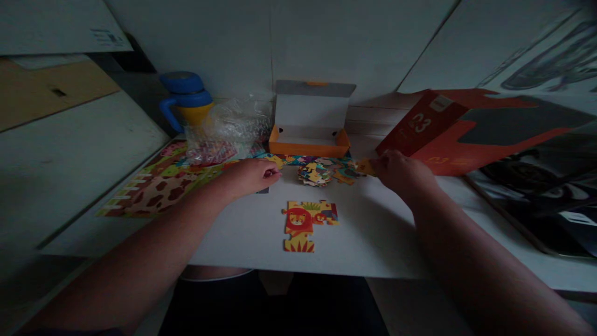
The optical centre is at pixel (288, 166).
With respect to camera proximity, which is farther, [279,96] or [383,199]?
[279,96]

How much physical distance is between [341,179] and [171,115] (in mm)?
498

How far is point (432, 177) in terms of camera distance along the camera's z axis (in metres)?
0.268

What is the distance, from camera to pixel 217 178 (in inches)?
9.95

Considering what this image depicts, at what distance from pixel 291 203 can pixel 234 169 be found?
0.510 ft

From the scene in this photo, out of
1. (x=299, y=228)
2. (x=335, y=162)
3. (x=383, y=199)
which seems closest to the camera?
(x=299, y=228)

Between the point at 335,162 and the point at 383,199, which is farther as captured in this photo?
the point at 335,162

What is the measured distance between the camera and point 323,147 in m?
0.425

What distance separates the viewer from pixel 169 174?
14.35 inches

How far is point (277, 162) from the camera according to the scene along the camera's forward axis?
0.408 meters

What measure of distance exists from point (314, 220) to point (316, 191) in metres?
0.086

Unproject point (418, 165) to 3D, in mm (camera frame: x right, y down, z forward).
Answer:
(251, -2, 279)

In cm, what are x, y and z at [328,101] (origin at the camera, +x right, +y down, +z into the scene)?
(12.0, -26.0, 44.1)

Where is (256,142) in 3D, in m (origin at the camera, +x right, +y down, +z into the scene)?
(-0.105, -0.100, 0.463)

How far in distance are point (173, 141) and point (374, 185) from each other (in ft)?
2.049

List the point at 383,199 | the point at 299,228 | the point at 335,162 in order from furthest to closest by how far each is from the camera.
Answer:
the point at 335,162 → the point at 383,199 → the point at 299,228

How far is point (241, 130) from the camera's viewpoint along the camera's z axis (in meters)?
0.368

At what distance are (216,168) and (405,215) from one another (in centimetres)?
46.4

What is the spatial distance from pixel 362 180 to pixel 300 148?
206 mm

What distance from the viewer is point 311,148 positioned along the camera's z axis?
430 millimetres

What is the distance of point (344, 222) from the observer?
288 mm

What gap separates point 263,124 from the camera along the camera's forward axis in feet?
1.424
